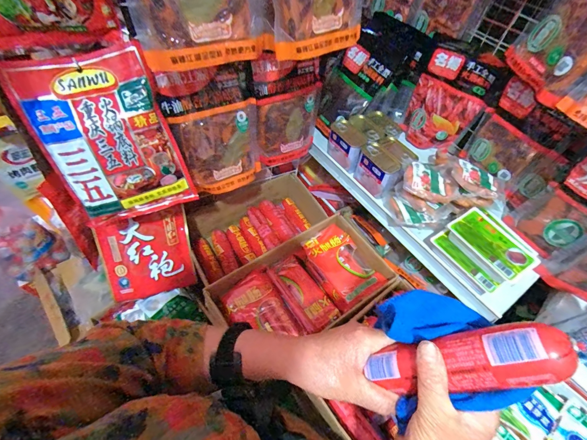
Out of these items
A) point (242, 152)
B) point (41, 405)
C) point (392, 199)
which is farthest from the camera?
point (392, 199)

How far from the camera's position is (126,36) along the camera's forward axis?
41.2 centimetres

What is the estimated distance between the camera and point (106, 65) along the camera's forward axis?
0.411 m

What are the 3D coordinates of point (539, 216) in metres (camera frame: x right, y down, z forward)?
(0.490, -0.006, 0.585)

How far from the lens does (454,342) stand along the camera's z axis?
0.243 meters

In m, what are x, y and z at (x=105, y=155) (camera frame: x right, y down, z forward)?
(-0.279, -0.096, 0.437)

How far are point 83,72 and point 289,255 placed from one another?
1.556 ft

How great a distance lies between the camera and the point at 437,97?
0.709 meters

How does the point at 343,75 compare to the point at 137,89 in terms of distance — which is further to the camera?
the point at 343,75

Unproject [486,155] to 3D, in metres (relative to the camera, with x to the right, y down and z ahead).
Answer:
(0.441, -0.148, 0.672)

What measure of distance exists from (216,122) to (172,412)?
0.442 m

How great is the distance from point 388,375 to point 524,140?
57.2 centimetres

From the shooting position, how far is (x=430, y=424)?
0.224m

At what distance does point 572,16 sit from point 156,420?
761 millimetres

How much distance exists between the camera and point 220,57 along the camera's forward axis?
0.389 meters

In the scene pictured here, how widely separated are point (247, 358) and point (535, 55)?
0.677m

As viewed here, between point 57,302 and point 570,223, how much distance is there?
4.460 feet

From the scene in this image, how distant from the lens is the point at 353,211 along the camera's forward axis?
859mm

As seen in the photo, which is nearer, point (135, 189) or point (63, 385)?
point (63, 385)

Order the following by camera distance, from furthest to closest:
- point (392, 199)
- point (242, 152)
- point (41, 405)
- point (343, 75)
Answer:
point (343, 75), point (392, 199), point (242, 152), point (41, 405)

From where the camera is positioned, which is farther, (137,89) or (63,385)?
(137,89)

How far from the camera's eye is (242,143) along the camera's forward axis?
1.878 feet

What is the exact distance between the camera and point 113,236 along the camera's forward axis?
1.921 feet
